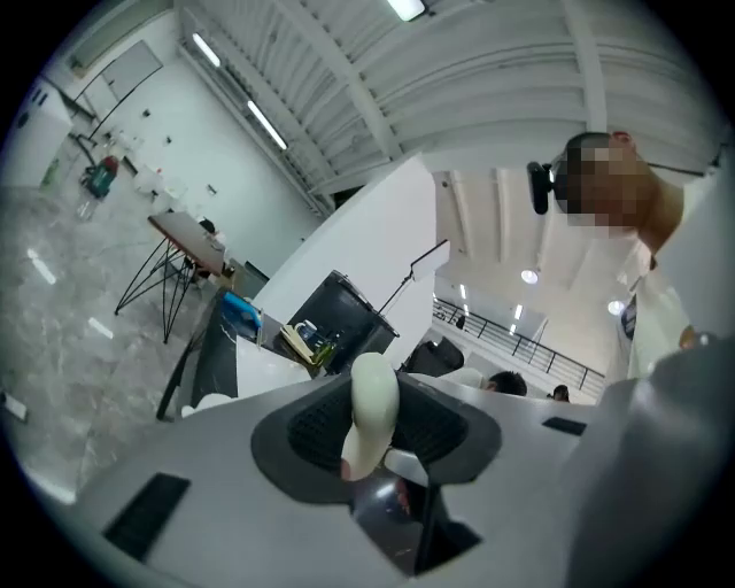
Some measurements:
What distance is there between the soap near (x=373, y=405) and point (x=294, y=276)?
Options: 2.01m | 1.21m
1.21m
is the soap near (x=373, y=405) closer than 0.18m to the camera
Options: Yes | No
Yes
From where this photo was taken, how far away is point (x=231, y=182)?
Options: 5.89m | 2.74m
2.74m
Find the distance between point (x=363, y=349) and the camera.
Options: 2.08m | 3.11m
2.08m
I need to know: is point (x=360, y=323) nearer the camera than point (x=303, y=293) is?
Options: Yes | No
No
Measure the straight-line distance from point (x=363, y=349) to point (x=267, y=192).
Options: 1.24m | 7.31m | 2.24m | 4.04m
4.04m
